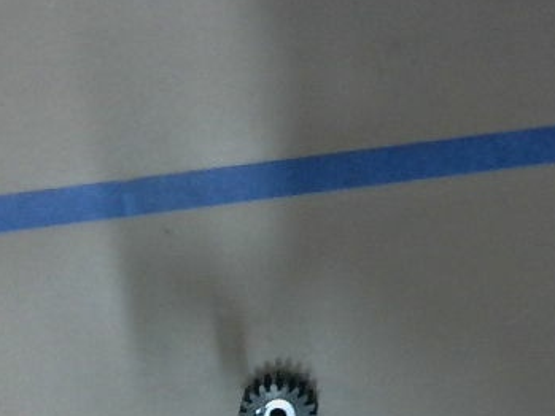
(1) camera to the spot at (156,207) distance pls
Solution: 20.0cm
(2) what is distance of the spot at (280,97) to the camera
Solution: 19.5cm
(3) Is the separation between the spot at (27,399) and the camera under 30cm? Answer yes or no.
Solution: yes
(4) Does the gap between the lens and the spot at (320,108) exceed 10cm? Answer yes or no.
Solution: yes
(5) How far off is the spot at (317,394) from whoever took this picture?
Solution: 20.6cm
(6) Estimate the distance from the camera to the spot at (19,356).
Solution: 20.7cm
(7) What's the depth of the spot at (357,96) in this frame?
Solution: 19.4cm
